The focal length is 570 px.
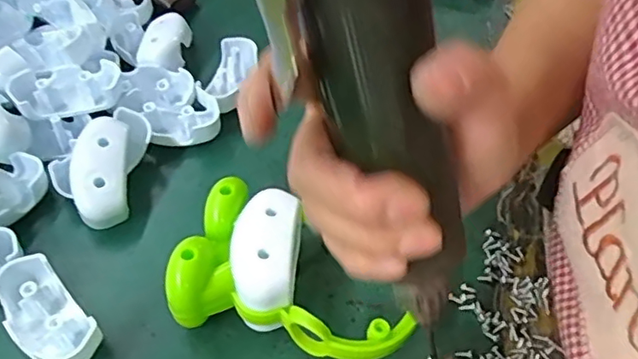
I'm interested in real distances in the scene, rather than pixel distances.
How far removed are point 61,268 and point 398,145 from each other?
0.748ft

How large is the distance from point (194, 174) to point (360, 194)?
0.700 ft

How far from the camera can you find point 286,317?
0.924 feet

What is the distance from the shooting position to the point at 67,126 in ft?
1.235

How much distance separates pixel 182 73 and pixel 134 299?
16.4cm

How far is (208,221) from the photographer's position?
304 mm

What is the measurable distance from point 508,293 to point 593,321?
8.4 centimetres

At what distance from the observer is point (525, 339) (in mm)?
302

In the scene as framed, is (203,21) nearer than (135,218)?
No

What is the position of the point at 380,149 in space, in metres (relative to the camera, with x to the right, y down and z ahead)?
(0.020, -0.010, 0.186)

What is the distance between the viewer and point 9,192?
0.331 m

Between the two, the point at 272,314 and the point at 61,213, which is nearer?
the point at 272,314

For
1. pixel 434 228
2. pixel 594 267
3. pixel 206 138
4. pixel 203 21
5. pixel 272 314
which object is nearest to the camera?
pixel 434 228

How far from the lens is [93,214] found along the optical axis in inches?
12.93

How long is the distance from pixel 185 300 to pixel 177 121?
157 mm

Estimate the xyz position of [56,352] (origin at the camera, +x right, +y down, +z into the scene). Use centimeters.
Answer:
(-13.4, 8.8, 29.1)

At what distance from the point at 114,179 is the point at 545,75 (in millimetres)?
239

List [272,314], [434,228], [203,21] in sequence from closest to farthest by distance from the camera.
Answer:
[434,228] → [272,314] → [203,21]

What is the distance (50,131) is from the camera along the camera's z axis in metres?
0.376

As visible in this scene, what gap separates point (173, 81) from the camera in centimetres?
40.5

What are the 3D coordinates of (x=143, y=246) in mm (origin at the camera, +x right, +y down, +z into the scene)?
(-106, 40, 343)

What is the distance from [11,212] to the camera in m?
0.333

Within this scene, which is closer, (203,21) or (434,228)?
(434,228)
